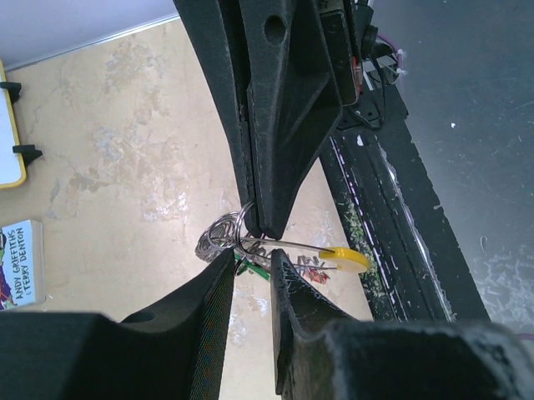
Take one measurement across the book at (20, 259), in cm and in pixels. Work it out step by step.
Real size ≈ 13.0 cm
Endpoints: (20, 222), (22, 305)
Apparent size = √((22 − 20)² + (305 − 222)²) = 83 px
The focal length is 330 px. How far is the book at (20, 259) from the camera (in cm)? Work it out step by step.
Depth = focal length × real size ÷ apparent size = 330 × 13.0 ÷ 83 = 51.7 cm
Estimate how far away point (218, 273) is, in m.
0.11
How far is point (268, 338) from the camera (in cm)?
44.3
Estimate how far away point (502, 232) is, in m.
0.44
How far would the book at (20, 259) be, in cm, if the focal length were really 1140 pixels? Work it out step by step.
Depth = focal length × real size ÷ apparent size = 1140 × 13.0 ÷ 83 = 178.6 cm
